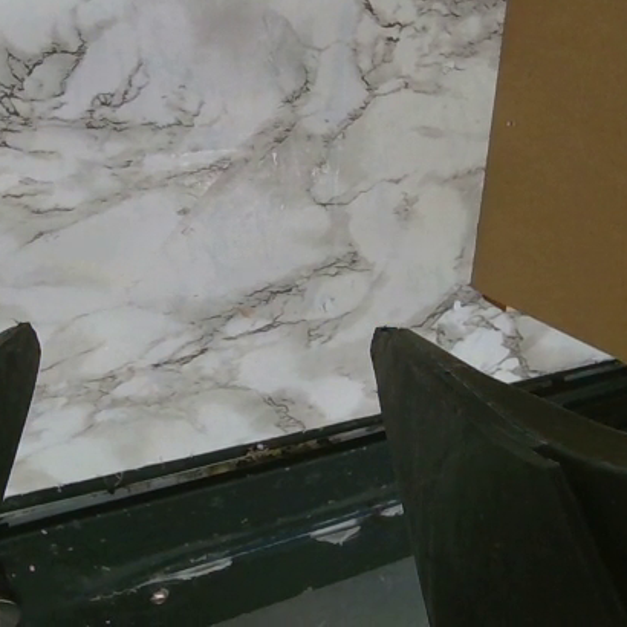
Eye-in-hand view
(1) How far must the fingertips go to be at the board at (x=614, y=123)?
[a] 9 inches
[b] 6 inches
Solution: [a]
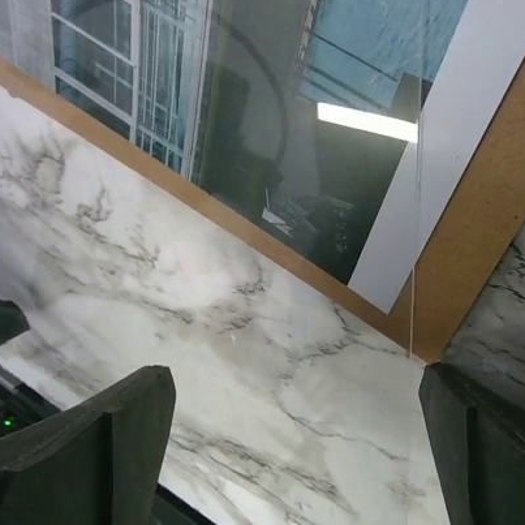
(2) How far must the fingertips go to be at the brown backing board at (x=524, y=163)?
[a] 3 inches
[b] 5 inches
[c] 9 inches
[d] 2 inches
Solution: [a]
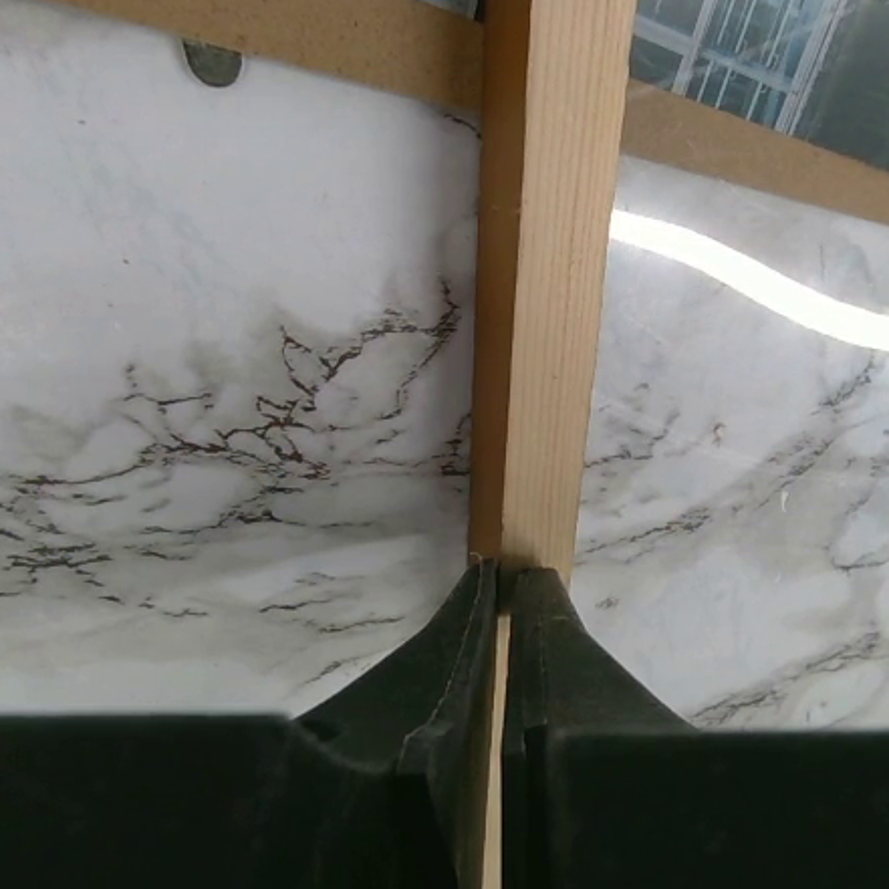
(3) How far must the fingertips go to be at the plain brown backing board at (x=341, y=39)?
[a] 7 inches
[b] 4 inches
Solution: [b]
